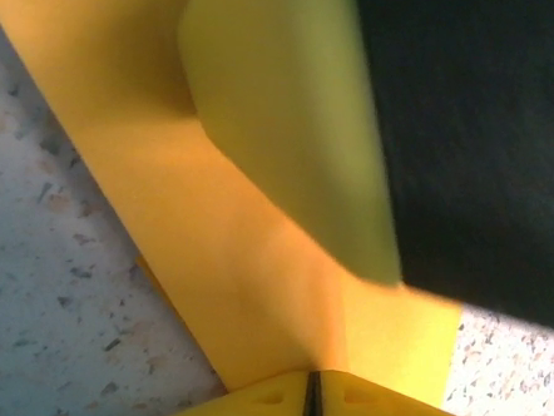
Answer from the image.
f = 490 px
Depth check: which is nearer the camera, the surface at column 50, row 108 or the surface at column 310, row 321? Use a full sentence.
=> Measured from the camera, the closer of the surface at column 50, row 108 and the surface at column 310, row 321 is the surface at column 50, row 108.
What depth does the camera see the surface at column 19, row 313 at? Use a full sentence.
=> The surface at column 19, row 313 has a depth from the camera of 69 millimetres.
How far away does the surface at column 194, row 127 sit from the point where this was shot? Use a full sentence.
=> From the lens, the surface at column 194, row 127 is about 75 millimetres away.
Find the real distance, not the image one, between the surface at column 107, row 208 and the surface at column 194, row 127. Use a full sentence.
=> Going straight from the surface at column 107, row 208 to the surface at column 194, row 127 covers 18 millimetres.
